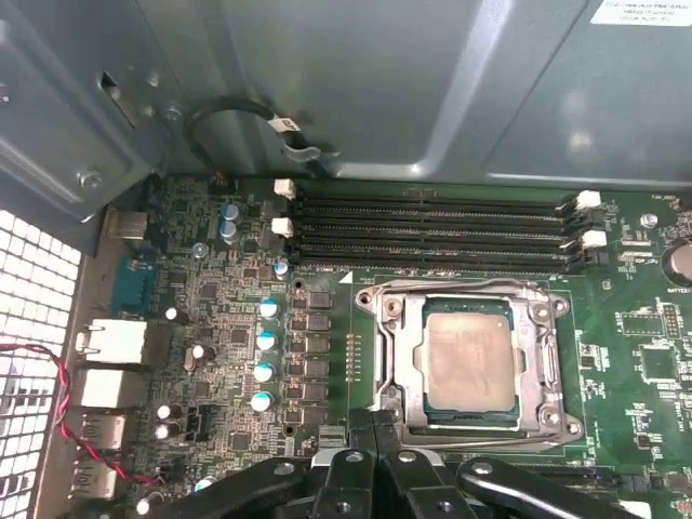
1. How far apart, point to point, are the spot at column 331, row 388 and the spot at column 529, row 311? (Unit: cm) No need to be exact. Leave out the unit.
10
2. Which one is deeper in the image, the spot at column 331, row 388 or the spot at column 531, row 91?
spot at column 331, row 388
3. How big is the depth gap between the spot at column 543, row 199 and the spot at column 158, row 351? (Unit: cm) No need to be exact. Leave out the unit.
3
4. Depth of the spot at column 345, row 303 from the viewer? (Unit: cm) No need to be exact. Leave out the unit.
21
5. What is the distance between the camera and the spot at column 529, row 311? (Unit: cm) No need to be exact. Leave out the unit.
20
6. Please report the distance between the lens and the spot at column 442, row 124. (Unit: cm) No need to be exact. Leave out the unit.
18
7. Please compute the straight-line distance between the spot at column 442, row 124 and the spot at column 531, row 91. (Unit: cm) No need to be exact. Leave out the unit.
4
